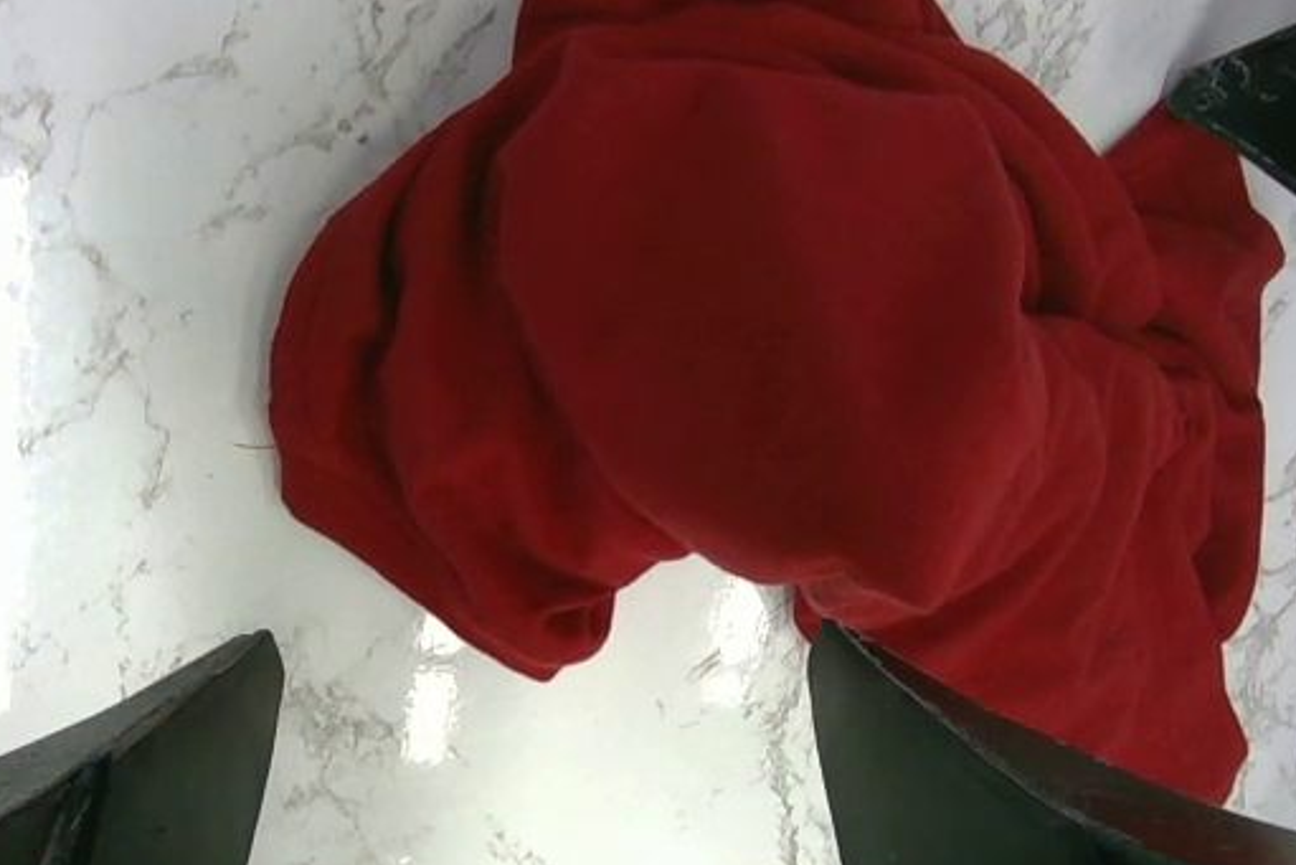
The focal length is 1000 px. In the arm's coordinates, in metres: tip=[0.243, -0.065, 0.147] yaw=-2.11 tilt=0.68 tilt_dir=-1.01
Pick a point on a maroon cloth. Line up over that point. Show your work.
Maroon cloth: pixel (767, 285)
Where the gripper would land: (390, 484)
Gap right in the image ≈ 0.065 m
Gap up in the image ≈ 0.051 m
Image right, in the arm's axes = (cos(yaw), sin(yaw)) = (cos(-2.11), sin(-2.11)) = (-0.513, -0.858)
Image up, in the arm's axes = (-sin(yaw), cos(yaw)) = (0.858, -0.513)
Move = gap right × image right + gap up × image up = 0.065 × (-0.513, -0.858) + 0.051 × (0.858, -0.513) = (0.010, -0.082) m
New position = tip + move = (0.243, -0.065) + (0.010, -0.082) = (0.253, -0.147) m
Length of the move = √(0.010² + (-0.082)²) = 0.083 m
Lined up before the move (within 0.02 m)? 0.083 ≥ 0.02, so no
